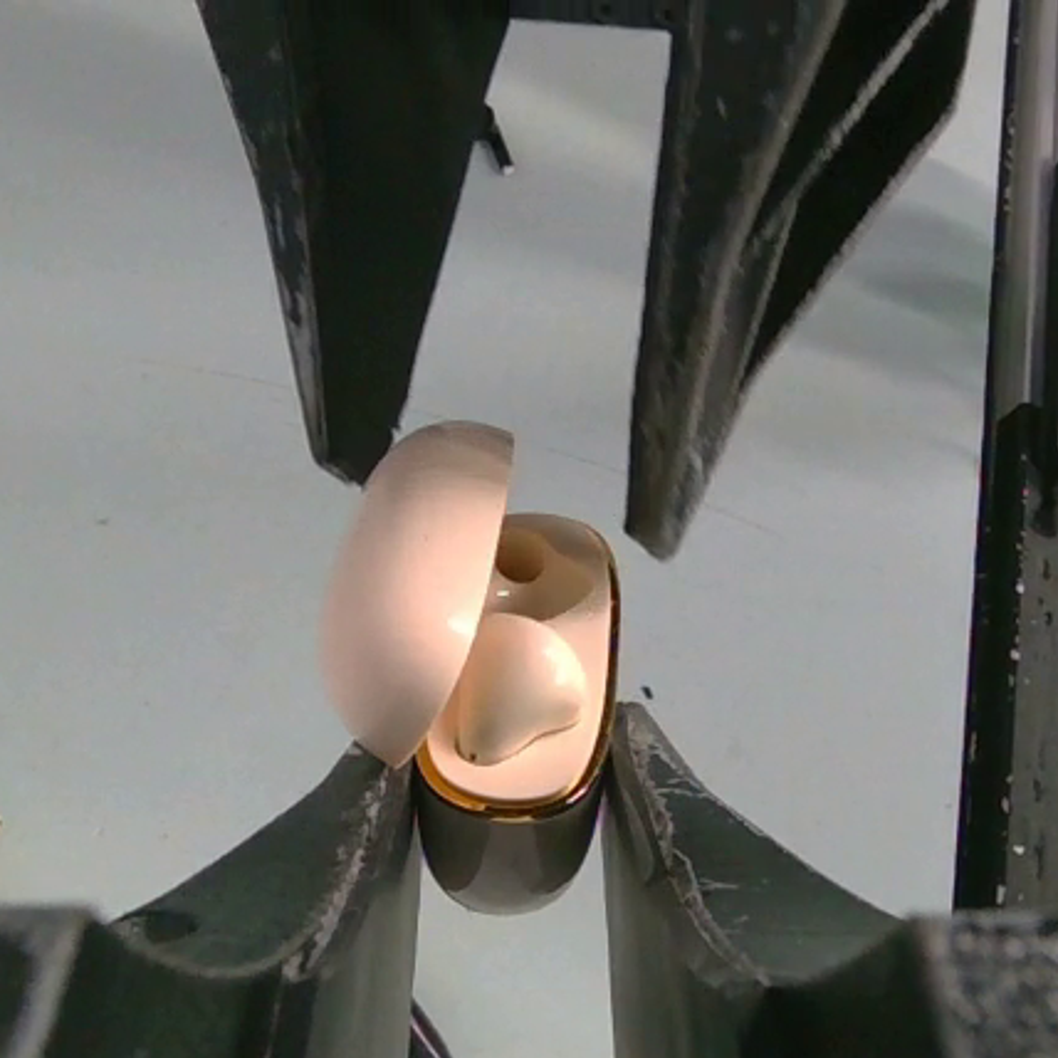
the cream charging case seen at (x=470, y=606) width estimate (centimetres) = 3.4
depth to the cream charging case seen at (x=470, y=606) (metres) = 0.112
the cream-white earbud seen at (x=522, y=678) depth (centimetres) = 11.7
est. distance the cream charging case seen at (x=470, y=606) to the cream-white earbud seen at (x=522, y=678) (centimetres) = 1.1
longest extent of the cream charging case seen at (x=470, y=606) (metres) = 0.057
